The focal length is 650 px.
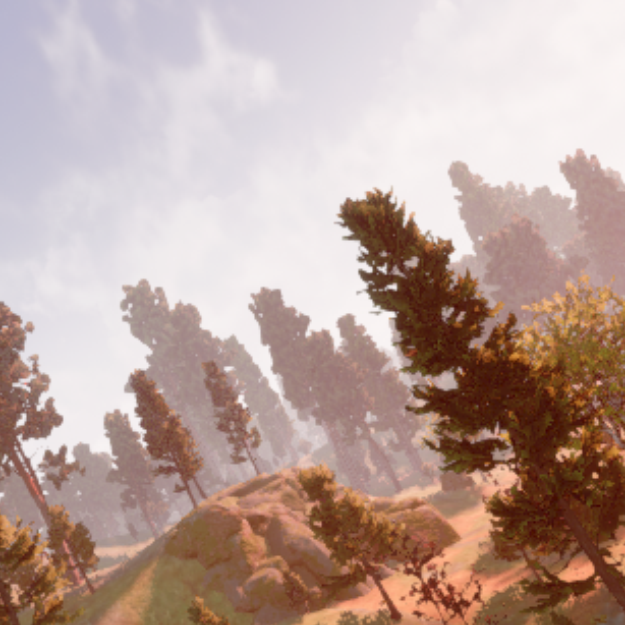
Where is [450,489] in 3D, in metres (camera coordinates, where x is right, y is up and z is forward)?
(16.08, -21.50, 78.53)

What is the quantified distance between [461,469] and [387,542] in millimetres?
14775

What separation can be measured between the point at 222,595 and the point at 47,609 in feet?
55.8

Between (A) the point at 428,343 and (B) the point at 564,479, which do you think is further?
(A) the point at 428,343

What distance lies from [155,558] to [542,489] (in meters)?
37.6

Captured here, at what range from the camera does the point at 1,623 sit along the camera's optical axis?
41.3 m

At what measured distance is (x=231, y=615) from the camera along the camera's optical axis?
4971cm

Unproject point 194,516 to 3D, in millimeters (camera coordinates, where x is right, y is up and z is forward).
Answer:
(-10482, -17936, 54770)

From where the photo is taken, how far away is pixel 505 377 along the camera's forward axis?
1156 inches

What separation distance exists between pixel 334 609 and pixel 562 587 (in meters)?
24.6

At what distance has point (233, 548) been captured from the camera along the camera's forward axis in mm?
53163

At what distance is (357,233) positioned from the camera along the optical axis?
33275mm

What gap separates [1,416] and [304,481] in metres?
40.7

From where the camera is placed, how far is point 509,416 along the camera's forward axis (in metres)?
33.5

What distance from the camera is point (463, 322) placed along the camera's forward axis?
103 feet

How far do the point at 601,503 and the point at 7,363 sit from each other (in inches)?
2485

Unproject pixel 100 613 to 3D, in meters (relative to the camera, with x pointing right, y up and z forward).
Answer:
(-18.05, -25.66, 51.65)

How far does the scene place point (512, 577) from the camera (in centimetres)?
4571

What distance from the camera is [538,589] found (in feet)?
92.7
